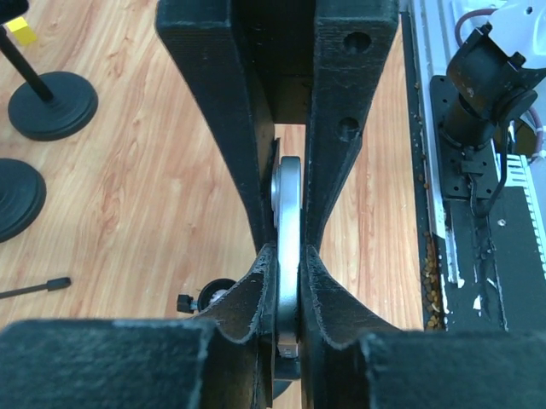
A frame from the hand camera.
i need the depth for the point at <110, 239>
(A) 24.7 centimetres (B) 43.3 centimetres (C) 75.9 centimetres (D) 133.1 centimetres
(B)
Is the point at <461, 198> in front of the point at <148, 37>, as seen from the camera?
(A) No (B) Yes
(B)
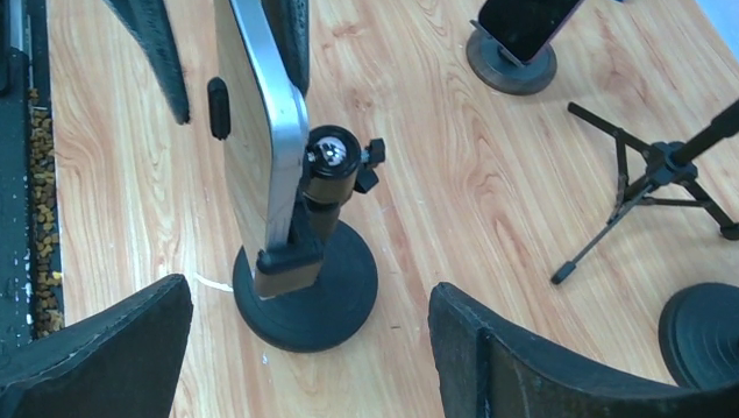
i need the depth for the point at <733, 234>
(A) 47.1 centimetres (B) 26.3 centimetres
(A)
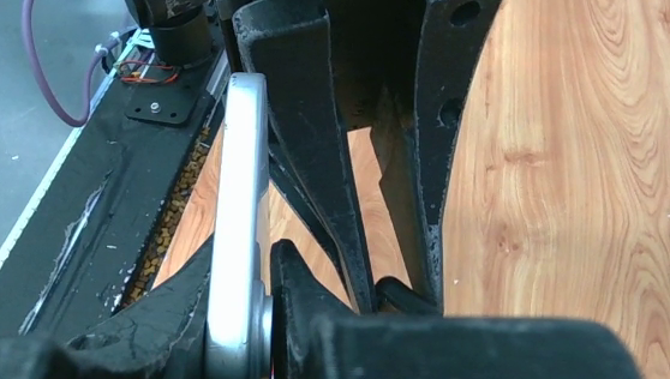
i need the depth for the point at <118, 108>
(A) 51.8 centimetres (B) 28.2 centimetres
(A)
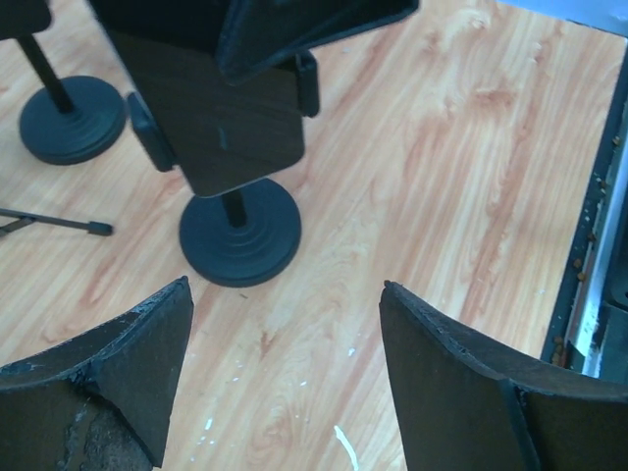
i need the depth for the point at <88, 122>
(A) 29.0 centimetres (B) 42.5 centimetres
(B)
